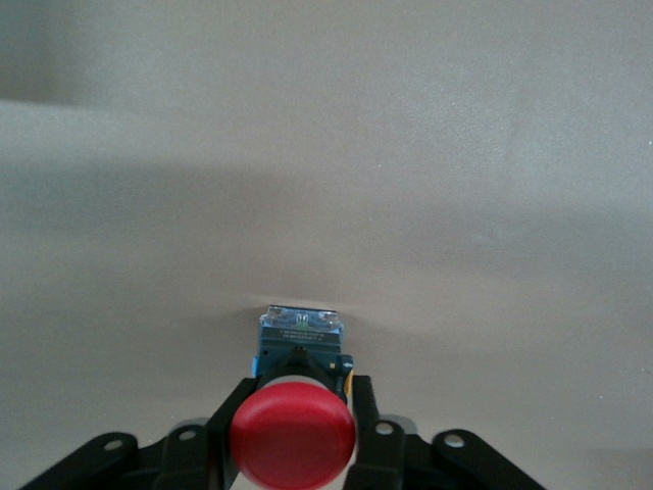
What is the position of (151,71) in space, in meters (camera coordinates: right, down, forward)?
(-0.073, -0.072, 0.160)

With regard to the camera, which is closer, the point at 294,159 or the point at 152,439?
the point at 294,159

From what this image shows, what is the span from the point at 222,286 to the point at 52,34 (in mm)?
121

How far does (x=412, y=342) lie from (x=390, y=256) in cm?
4.6

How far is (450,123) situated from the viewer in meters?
0.172

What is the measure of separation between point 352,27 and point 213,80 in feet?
0.200

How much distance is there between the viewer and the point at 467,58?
0.167 m

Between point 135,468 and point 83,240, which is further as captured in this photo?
point 83,240

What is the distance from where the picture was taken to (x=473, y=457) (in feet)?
0.331

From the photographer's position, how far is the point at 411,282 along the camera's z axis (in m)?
0.188

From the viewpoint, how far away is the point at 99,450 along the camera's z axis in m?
0.106

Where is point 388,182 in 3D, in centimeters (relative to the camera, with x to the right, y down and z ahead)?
(2.6, -3.0, 17.6)

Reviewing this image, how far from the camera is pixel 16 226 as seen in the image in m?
0.170

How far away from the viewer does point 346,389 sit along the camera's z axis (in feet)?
0.498

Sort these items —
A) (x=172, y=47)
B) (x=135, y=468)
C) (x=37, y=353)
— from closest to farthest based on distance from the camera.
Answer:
1. (x=135, y=468)
2. (x=172, y=47)
3. (x=37, y=353)

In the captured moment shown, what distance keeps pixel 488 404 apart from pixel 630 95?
161 mm

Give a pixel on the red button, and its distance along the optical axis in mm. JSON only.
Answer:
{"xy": [293, 437], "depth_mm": 118}

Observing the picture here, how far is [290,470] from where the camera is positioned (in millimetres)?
119
